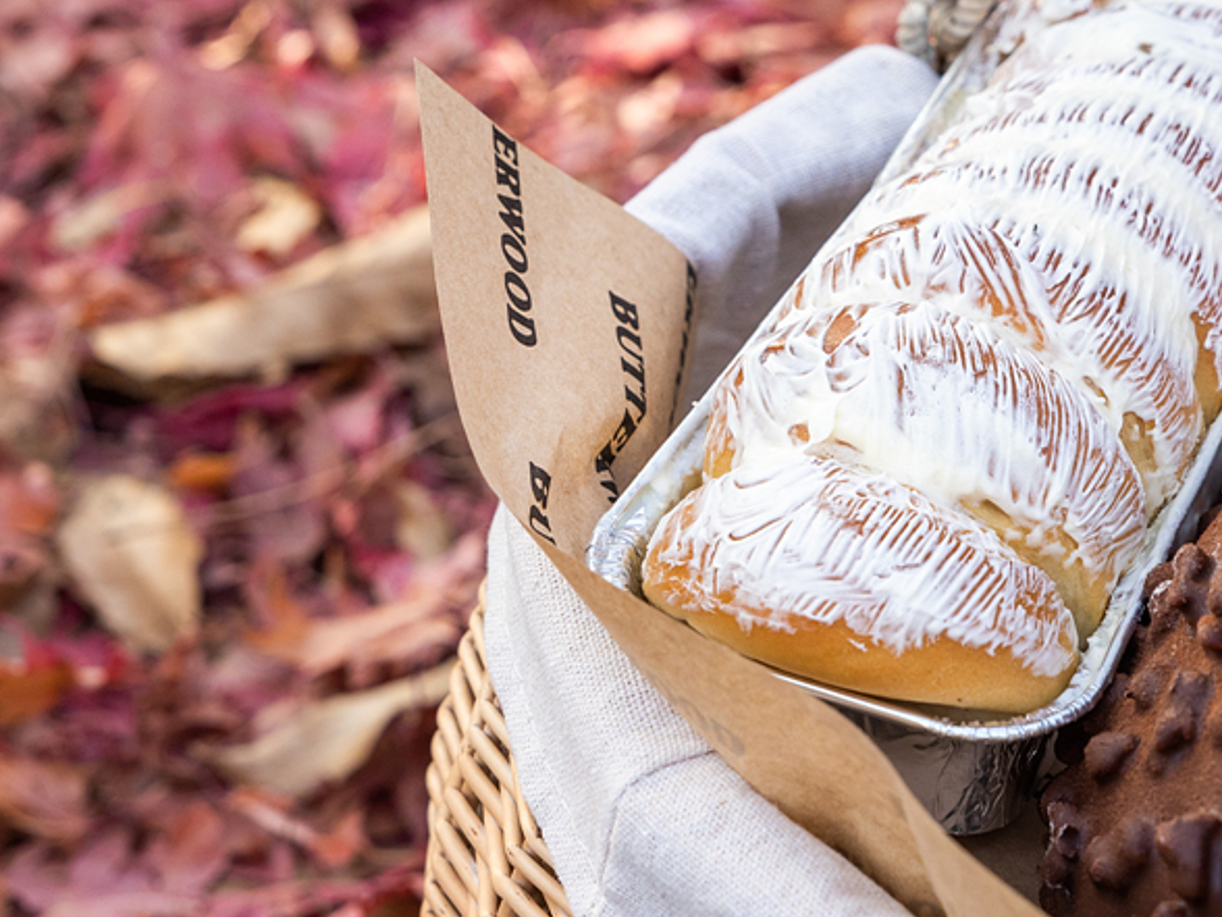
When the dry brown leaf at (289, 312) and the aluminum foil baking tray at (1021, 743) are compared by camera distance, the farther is the dry brown leaf.
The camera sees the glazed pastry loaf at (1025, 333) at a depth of 50 centimeters.
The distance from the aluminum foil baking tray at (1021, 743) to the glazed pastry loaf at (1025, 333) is 8 centimeters.
